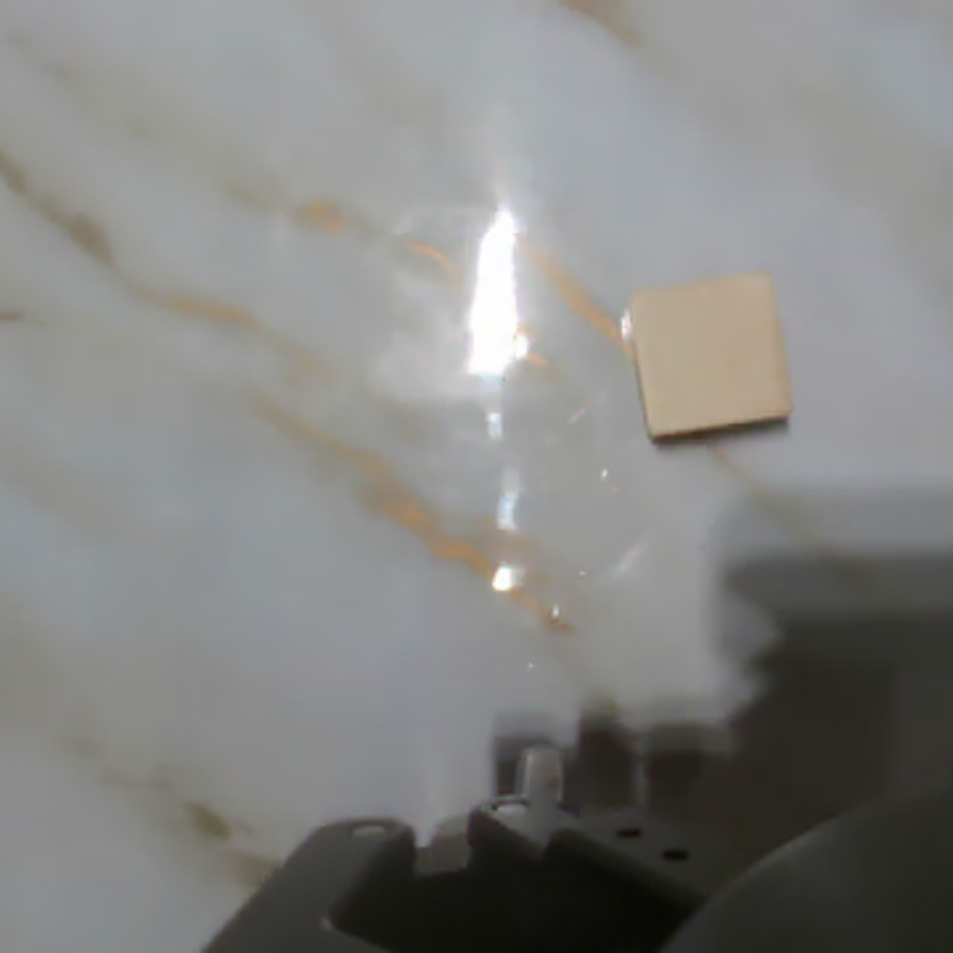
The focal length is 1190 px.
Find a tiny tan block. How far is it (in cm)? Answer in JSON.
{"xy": [705, 326], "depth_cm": 24.2}
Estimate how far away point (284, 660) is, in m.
0.278
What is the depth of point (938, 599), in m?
0.270
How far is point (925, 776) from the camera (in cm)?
27.2
